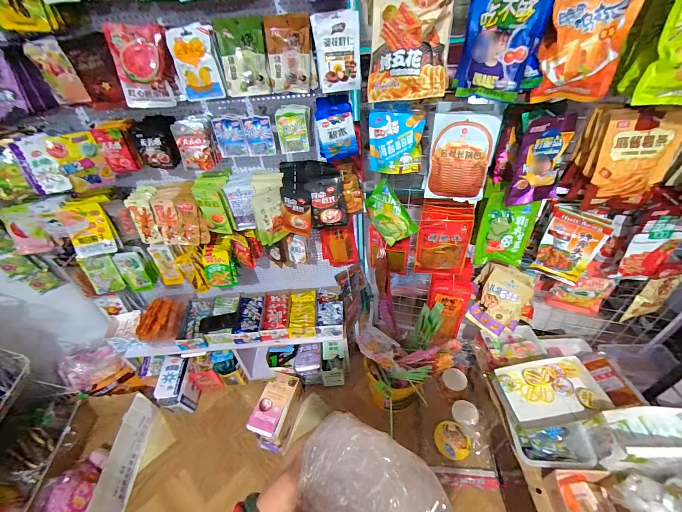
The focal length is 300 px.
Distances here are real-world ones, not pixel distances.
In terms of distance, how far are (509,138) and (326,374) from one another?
1.15 metres

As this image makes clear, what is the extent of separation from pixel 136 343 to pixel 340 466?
131.6cm

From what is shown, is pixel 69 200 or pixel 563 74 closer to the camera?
pixel 563 74

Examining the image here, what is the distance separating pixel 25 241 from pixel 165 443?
0.94 metres

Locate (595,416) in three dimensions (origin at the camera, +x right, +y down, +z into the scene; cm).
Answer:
(74.1, 46.8, 88.6)

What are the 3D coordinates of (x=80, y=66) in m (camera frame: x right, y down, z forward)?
(-0.621, -0.451, 0.723)

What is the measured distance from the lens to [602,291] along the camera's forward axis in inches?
38.98

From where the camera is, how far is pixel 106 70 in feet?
2.41

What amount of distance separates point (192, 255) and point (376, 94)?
33.22 inches

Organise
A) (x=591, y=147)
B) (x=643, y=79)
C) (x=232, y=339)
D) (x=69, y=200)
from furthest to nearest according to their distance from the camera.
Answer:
(x=232, y=339) > (x=69, y=200) > (x=591, y=147) > (x=643, y=79)

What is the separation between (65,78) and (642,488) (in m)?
1.74

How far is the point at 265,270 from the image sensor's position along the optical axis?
1.40 m

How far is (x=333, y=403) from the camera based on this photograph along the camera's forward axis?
142.0cm

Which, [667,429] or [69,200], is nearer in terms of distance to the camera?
[667,429]

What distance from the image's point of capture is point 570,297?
1.05 meters

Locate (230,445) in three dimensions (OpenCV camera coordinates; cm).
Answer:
(-47.1, 81.0, 129.8)

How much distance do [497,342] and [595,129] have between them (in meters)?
0.76

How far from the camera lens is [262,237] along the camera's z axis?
3.263ft

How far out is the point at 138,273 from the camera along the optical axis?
1.12 m

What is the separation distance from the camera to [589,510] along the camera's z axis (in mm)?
763

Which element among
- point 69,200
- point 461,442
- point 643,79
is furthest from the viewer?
point 461,442

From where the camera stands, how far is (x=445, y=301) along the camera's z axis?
1.18 meters
